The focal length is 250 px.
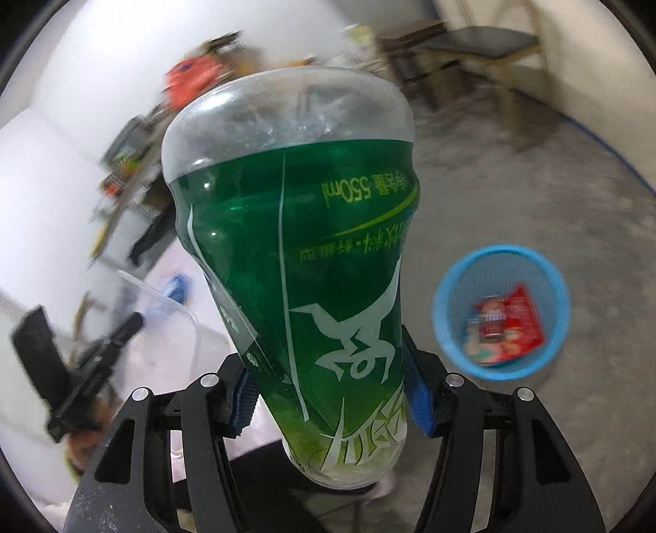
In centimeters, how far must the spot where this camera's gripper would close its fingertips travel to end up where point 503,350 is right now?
45.1

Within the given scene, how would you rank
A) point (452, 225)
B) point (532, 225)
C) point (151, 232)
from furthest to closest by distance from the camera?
point (151, 232) > point (452, 225) > point (532, 225)

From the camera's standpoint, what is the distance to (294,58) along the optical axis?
4.575ft

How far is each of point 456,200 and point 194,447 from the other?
2.771 ft

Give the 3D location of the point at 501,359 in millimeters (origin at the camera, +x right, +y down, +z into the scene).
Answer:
(336, 174, 396)

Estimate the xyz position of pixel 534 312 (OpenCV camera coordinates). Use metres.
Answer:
(0.398, 0.079, 0.374)

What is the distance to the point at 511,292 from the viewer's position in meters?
0.433

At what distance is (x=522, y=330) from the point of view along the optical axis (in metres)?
0.382

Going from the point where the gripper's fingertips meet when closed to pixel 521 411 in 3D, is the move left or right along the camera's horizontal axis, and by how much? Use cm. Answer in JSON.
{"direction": "right", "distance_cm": 5.6}

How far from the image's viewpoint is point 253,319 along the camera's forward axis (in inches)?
2.44

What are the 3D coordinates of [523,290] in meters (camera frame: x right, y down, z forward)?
(0.390, 0.037, 0.404)

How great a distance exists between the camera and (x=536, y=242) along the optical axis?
0.510 meters

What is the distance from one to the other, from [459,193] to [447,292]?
482mm

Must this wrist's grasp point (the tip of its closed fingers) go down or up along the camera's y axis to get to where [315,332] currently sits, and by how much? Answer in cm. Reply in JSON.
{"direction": "up", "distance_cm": 2.1}

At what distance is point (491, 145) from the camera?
28.54 inches

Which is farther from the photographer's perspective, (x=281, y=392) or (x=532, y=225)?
(x=532, y=225)

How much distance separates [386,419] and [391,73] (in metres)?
1.637

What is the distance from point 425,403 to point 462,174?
883 mm

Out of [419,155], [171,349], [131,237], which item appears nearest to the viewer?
[171,349]

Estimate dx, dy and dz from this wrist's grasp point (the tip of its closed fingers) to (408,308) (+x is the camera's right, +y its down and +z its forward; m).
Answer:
(0.201, 0.060, 0.519)

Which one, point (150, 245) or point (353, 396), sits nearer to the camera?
point (353, 396)

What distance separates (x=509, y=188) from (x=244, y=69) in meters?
1.652

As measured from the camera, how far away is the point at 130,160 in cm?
69.6

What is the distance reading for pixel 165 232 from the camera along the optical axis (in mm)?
1172

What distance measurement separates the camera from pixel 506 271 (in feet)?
1.382

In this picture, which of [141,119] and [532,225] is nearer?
[532,225]
